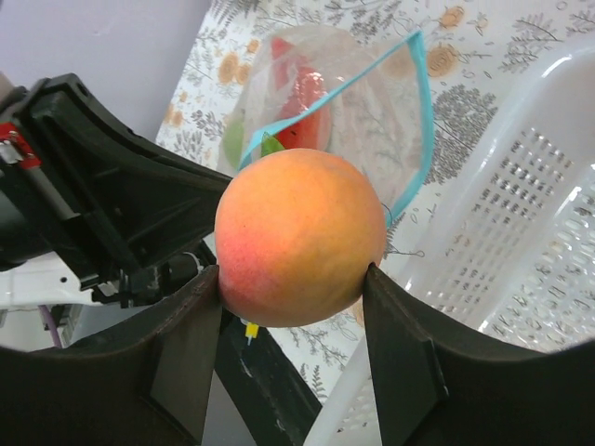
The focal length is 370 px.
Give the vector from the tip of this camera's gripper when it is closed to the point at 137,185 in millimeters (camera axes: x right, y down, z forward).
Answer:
(-83, -41, 41)

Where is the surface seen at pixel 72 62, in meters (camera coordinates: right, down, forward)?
(-0.346, -0.252, 0.553)

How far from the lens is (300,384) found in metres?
0.41

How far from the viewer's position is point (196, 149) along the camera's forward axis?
0.58 meters

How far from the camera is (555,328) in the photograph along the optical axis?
10.21 inches

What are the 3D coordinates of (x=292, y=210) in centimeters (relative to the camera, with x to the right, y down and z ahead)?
(-0.2, -0.6, 12.6)

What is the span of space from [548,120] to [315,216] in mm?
168

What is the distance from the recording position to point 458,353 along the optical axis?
61 millimetres

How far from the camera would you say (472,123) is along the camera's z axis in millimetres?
309

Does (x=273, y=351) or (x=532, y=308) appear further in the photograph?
(x=273, y=351)

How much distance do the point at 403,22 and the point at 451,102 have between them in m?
0.10

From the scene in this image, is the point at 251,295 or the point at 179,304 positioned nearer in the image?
the point at 179,304

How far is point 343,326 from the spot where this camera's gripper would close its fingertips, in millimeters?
252

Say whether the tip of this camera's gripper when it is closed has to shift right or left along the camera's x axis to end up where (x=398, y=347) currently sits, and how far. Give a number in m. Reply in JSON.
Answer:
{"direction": "right", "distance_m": 0.027}

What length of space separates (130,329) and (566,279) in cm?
28.9

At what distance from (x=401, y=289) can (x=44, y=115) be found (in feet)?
0.51

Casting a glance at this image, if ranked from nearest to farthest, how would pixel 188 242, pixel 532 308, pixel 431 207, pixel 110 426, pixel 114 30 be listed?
pixel 110 426 < pixel 188 242 < pixel 532 308 < pixel 431 207 < pixel 114 30

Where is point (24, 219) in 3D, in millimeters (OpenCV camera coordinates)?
(-128, -3, 169)

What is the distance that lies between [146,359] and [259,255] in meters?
0.06

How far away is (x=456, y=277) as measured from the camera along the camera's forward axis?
246 millimetres

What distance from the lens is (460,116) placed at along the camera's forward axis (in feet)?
1.04

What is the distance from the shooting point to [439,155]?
0.33 metres

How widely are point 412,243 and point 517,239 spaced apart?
0.302 feet

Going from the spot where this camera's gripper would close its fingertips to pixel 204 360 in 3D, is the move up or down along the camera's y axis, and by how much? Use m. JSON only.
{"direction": "down", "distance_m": 0.021}

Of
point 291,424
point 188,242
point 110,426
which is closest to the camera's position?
point 110,426

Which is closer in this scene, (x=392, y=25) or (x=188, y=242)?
(x=188, y=242)

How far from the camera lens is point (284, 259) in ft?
0.41
